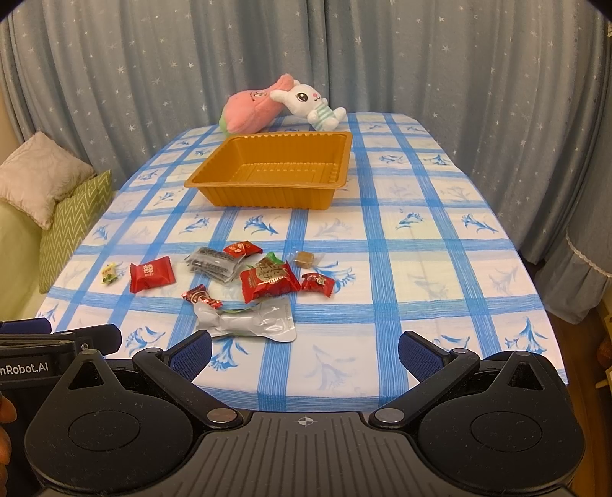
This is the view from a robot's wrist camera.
Query: What's the camera's distance to pixel (412, 31)?
A: 65.1 centimetres B: 94.2 centimetres C: 45.0 centimetres D: 136.3 centimetres
Result: A
Query: What's the camera's distance to pixel (83, 252)?
A: 44.4 centimetres B: 97.5 centimetres
Result: A
Query: What's the camera's distance to pixel (507, 170)?
A: 96.4 centimetres B: 57.1 centimetres C: 162.8 centimetres D: 274.9 centimetres
Result: A
Query: What's the camera's distance to pixel (290, 373)?
A: 97.7 centimetres B: 14.1 centimetres C: 26.9 centimetres D: 51.3 centimetres
Result: C
Query: What's the camera's distance to pixel (412, 36)?
A: 173.8 centimetres B: 107.5 centimetres C: 66.6 centimetres D: 41.2 centimetres
Result: C
Query: What's the camera's distance to pixel (142, 323)?
A: 21.0 centimetres B: 32.4 centimetres C: 49.9 centimetres
Result: B
